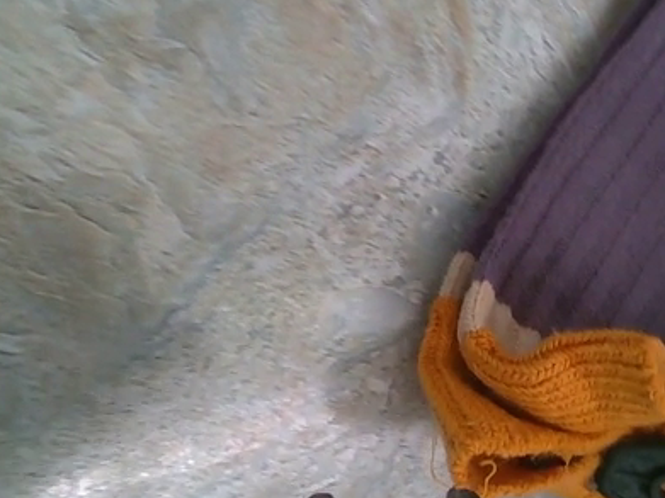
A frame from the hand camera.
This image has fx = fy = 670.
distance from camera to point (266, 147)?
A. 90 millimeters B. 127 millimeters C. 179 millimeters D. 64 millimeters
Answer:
B
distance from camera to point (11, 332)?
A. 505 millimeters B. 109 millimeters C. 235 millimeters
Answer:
B
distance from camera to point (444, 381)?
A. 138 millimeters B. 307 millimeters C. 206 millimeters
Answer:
A
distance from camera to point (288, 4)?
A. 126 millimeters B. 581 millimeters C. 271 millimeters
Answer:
A
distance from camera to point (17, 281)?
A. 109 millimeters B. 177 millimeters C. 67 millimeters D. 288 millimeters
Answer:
A
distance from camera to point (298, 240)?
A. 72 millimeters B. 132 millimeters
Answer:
B
